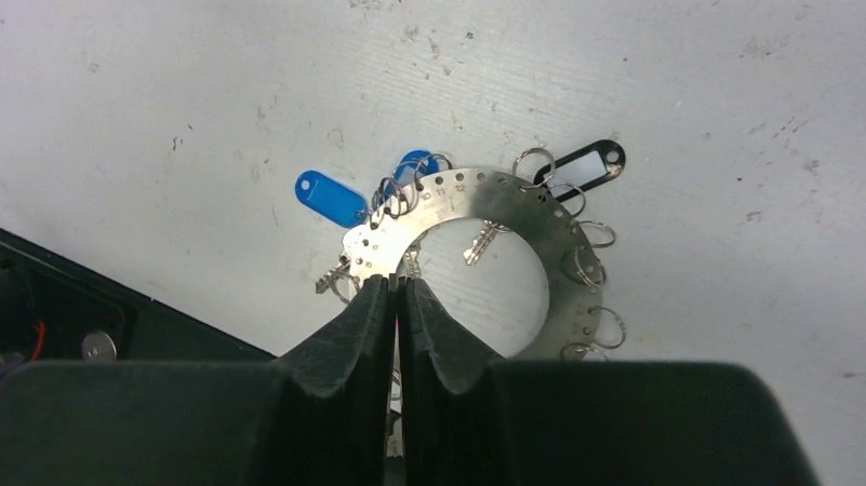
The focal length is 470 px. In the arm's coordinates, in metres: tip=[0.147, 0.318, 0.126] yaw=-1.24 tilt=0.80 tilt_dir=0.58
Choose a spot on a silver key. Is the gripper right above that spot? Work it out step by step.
Silver key: pixel (492, 229)
Where the gripper would land: (451, 236)
Gap right in the picture ≈ 0.023 m
Gap up in the picture ≈ 0.006 m
Picture right, in the arm's axes = (cos(yaw), sin(yaw)) = (cos(-1.24), sin(-1.24)) = (0.325, -0.946)
Picture up, in the arm's axes = (-sin(yaw), cos(yaw)) = (0.946, 0.325)
Move = gap right × picture right + gap up × picture up = 0.023 × (0.325, -0.946) + 0.006 × (0.946, 0.325) = (0.013, -0.020) m
Target = tip + move = (0.147, 0.318) + (0.013, -0.020) = (0.160, 0.298) m
Distance to move = √(0.013² + (-0.020)²) = 0.024 m
Lined up (within 0.02 m)? 0.024 ≥ 0.02, so no
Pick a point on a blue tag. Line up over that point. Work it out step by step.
Blue tag: pixel (322, 193)
Where the gripper would land: (451, 236)
Gap right in the picture ≈ -0.078 m
Gap up in the picture ≈ 0.025 m
Picture right, in the arm's axes = (cos(yaw), sin(yaw)) = (cos(-1.24), sin(-1.24)) = (0.325, -0.946)
Picture up, in the arm's axes = (-sin(yaw), cos(yaw)) = (0.946, 0.325)
Move = gap right × picture right + gap up × picture up = -0.078 × (0.325, -0.946) + 0.025 × (0.946, 0.325) = (-0.002, 0.082) m
Target = tip + move = (0.147, 0.318) + (-0.002, 0.082) = (0.145, 0.400) m
Distance to move = √((-0.002)² + 0.082²) = 0.082 m
Lined up already (within 0.02 m)? 0.082 ≥ 0.02, so no
